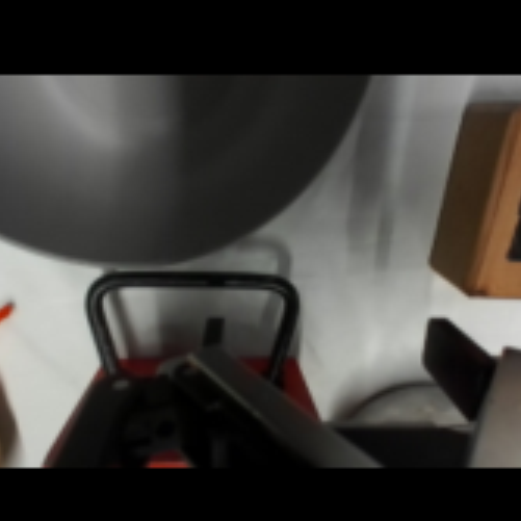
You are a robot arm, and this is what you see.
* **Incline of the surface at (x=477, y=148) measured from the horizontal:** 90 deg
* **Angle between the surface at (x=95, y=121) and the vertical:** 82 deg
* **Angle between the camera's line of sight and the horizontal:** 71 deg
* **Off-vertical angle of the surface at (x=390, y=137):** 90 deg
